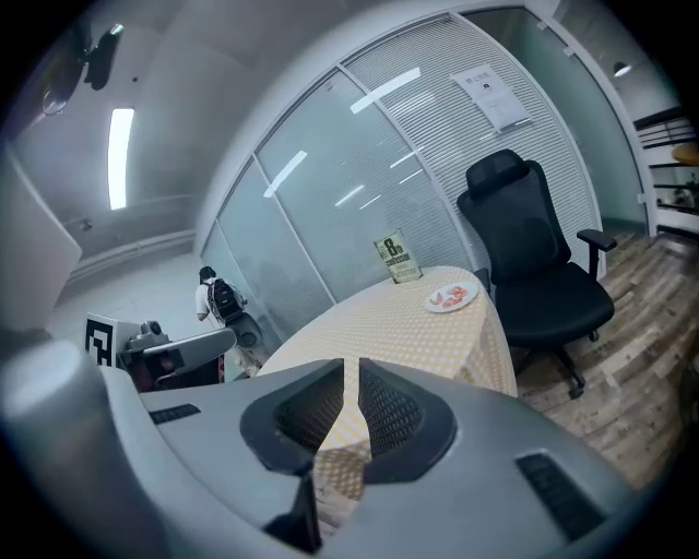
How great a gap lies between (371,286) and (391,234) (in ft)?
1.529

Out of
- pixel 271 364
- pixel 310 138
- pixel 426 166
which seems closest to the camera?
pixel 271 364

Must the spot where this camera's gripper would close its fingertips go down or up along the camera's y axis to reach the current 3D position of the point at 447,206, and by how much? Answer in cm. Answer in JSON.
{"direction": "up", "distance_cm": 48.6}

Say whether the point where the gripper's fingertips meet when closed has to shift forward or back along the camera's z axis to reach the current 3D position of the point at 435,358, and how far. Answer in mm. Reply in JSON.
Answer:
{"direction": "forward", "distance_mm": 163}

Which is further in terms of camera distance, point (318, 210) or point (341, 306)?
point (318, 210)

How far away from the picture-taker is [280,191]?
4.160 feet

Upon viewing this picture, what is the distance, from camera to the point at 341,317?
83.9cm

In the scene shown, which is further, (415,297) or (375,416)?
(415,297)

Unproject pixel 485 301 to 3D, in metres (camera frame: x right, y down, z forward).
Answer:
(0.315, 0.051, 0.319)

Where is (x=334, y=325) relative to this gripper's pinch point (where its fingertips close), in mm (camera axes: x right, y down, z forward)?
(-65, 165, 661)

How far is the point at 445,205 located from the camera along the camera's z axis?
0.856 m

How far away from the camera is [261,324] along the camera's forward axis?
2047mm

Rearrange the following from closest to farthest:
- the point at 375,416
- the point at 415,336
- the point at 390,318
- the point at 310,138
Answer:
1. the point at 375,416
2. the point at 415,336
3. the point at 390,318
4. the point at 310,138

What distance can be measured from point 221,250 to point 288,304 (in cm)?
133.1

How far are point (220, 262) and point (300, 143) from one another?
1.956 meters

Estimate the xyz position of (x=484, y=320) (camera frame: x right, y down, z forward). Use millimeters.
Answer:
(271, 82, 275)

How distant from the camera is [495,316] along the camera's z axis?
0.323m

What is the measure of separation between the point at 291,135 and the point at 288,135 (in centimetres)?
2.5

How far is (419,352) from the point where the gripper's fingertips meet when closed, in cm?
27.0

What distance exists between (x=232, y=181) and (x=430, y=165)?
1.927m

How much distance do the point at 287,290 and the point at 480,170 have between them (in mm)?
1749

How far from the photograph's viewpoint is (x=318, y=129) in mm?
968

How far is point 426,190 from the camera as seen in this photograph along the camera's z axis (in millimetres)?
875

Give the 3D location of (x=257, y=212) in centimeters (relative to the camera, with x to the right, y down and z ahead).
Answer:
(-91.3, -66.8, 143.8)

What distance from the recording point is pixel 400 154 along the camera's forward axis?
0.855 metres

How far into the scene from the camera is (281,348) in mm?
868
